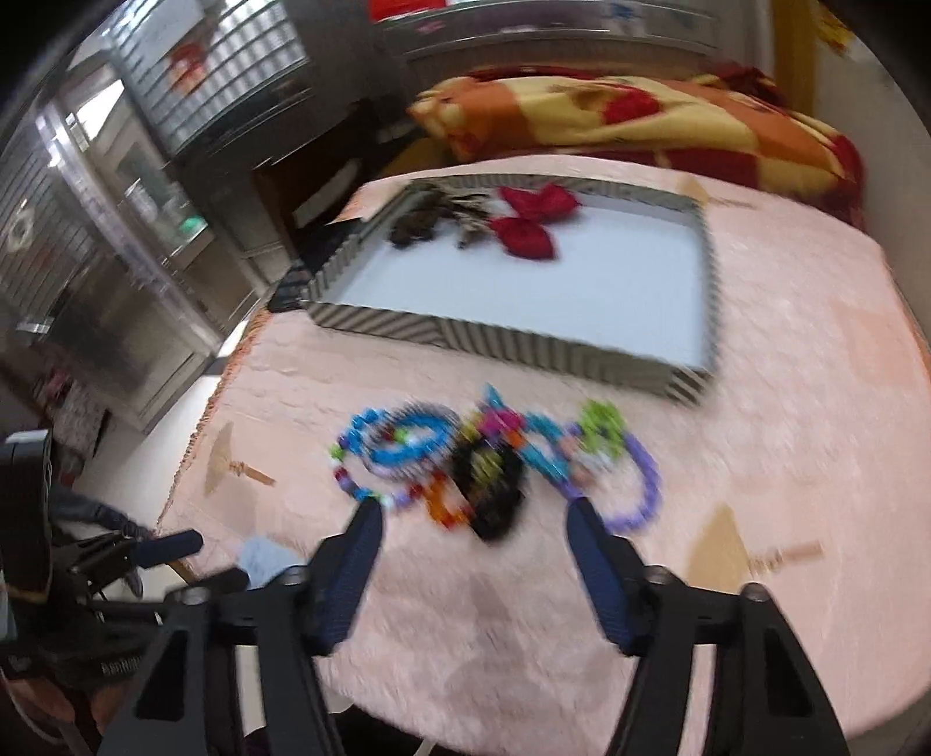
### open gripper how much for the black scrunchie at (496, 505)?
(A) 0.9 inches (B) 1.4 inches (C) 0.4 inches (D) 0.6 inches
(B) 1.4 inches

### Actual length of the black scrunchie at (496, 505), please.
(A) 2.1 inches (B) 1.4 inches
(A) 2.1 inches

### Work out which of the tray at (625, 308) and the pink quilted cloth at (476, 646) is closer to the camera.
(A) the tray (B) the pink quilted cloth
(B) the pink quilted cloth

